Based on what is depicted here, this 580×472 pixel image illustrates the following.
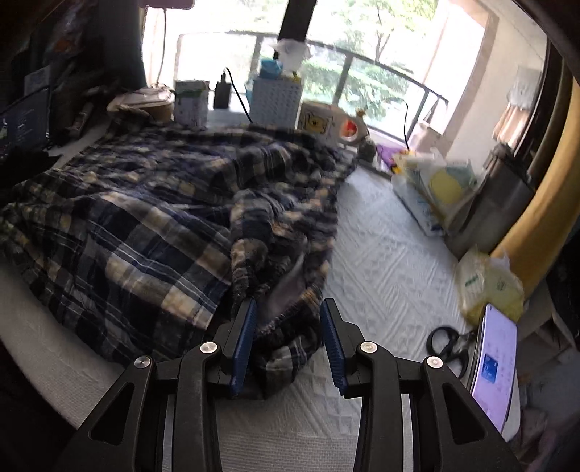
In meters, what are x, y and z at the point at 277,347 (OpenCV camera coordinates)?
(-0.005, 0.052, 0.108)

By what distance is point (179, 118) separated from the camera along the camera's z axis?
0.356 m

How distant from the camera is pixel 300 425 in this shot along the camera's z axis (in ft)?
0.346

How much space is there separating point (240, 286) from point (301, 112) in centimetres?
38.5

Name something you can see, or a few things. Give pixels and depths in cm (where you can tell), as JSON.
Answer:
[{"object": "pants", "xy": [145, 218], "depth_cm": 11.9}, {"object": "steel flask", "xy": [497, 203]}, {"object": "phone", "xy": [493, 363]}]

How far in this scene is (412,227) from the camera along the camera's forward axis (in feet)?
0.891

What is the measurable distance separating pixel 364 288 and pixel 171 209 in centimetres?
16.6

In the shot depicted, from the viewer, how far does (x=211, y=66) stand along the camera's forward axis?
1.403m

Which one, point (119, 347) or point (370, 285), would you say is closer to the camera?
point (119, 347)

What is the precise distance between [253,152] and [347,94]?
1.917m

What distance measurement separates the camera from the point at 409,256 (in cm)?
23.0

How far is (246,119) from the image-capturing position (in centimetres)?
42.7

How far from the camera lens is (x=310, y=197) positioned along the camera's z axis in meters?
0.217

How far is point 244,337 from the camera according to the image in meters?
0.085

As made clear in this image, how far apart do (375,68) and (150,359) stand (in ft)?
7.114

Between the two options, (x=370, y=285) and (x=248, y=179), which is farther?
(x=248, y=179)

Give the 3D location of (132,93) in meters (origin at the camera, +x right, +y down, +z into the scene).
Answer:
(-0.372, -0.371, 0.339)

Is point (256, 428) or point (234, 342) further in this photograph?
point (256, 428)
